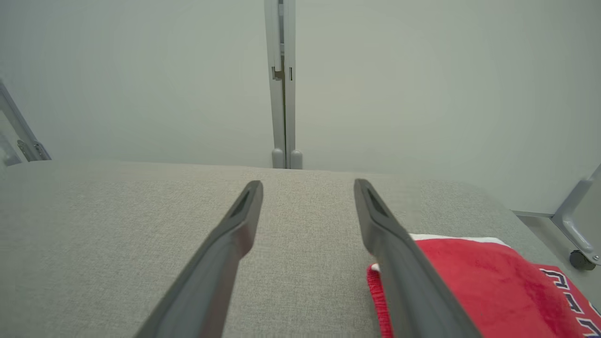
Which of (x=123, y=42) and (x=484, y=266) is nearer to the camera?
(x=484, y=266)

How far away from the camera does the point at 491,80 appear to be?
60.7 centimetres

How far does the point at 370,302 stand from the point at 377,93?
1.878 feet

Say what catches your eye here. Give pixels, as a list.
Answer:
- caster wheel [581,259]

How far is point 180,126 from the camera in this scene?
78.3 centimetres

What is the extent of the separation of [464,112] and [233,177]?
2.175 ft

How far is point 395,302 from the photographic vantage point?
0.06 meters

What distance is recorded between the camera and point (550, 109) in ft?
2.03

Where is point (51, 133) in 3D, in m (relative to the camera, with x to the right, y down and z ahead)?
(-0.966, -0.134, 0.853)

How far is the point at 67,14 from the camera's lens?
24.10 inches

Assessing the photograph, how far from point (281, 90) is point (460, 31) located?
486 millimetres

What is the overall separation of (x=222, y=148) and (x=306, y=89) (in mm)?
356

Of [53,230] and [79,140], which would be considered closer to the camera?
[53,230]

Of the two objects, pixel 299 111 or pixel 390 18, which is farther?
pixel 299 111

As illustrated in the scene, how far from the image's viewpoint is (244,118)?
2.447 feet

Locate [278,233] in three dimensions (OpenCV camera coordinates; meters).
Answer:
(-0.029, 0.086, 0.305)

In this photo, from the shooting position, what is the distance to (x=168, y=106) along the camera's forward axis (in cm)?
74.7

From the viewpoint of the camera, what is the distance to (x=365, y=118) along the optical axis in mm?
705
